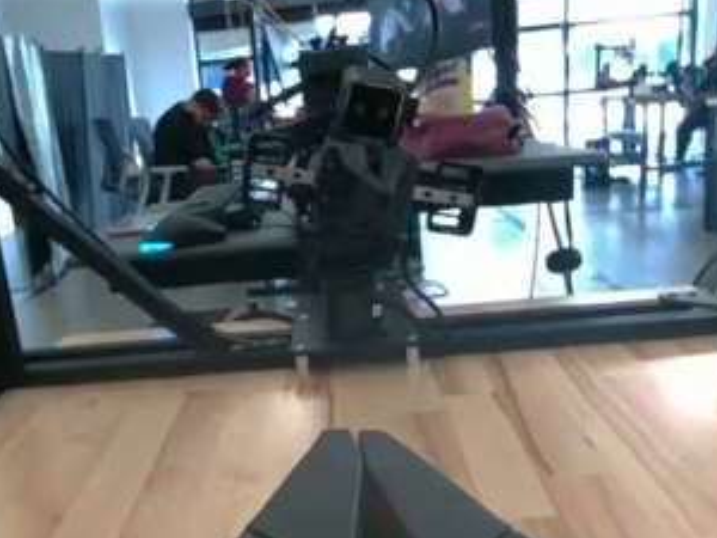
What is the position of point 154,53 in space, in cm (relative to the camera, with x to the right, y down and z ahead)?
(-121.9, -126.7, 462.6)

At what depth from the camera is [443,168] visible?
2.028 ft

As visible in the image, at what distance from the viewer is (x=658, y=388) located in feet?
2.142

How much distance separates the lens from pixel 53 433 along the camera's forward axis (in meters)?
0.632

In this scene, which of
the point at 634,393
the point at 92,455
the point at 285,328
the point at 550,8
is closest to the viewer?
the point at 92,455

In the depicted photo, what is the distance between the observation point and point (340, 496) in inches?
3.20

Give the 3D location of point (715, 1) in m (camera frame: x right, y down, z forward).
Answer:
(1.937, -1.450, 4.575)

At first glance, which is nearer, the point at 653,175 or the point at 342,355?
the point at 342,355

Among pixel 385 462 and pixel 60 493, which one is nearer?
pixel 385 462

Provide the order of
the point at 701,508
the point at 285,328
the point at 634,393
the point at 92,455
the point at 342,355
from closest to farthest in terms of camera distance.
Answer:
the point at 701,508 → the point at 92,455 → the point at 634,393 → the point at 342,355 → the point at 285,328

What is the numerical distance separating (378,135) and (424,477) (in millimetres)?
536

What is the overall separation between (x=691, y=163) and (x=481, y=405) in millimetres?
4281

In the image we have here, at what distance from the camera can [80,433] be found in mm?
635

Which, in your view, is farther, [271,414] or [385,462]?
[271,414]

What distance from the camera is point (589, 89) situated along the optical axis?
181.68 inches

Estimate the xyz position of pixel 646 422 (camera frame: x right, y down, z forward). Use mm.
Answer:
(213, 115, 594)

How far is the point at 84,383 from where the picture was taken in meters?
0.754

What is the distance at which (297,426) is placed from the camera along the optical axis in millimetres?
620

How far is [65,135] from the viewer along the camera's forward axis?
4.287m

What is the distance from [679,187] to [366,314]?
14.228 ft

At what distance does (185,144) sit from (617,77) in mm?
2612

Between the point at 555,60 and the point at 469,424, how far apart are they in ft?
14.200

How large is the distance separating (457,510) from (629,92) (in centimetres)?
486.5
